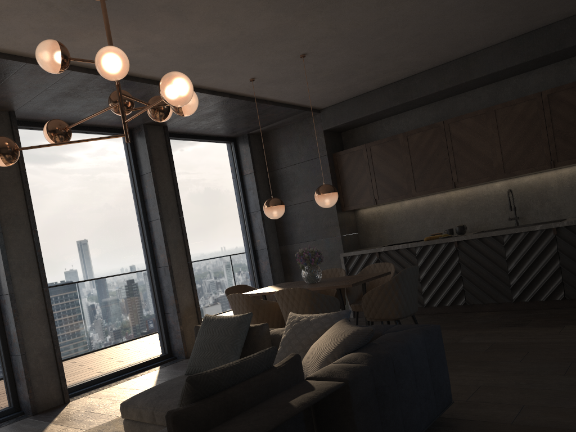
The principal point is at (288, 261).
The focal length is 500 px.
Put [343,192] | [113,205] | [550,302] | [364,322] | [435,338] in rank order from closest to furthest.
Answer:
[435,338]
[550,302]
[113,205]
[364,322]
[343,192]

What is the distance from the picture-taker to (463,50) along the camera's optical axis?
5659mm

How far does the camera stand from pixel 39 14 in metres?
3.40

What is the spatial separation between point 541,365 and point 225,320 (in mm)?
2401

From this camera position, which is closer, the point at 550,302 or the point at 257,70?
the point at 257,70

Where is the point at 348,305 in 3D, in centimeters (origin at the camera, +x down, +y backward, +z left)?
(65, -735, -89)

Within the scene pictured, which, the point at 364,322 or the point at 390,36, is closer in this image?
the point at 390,36

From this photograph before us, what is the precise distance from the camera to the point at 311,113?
23.5ft

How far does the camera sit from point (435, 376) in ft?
9.58

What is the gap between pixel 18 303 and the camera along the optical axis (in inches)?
191

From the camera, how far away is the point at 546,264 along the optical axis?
5.53m

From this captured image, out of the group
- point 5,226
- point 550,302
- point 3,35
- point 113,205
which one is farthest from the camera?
point 113,205

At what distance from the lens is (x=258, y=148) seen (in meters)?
7.89

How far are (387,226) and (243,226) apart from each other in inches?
87.2

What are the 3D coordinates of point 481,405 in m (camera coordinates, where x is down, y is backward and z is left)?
(0.92, -3.16, -1.23)

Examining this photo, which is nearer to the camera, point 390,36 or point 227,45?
point 227,45

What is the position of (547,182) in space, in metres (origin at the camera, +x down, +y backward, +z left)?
(-0.95, -5.94, -3.10)

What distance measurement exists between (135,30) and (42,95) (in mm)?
1463

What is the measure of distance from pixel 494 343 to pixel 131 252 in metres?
4.27

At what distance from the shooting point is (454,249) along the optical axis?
6170 millimetres

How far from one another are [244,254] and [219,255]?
0.54 meters

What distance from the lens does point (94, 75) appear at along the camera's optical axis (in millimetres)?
4449

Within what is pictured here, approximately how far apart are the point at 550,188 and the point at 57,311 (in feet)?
19.2
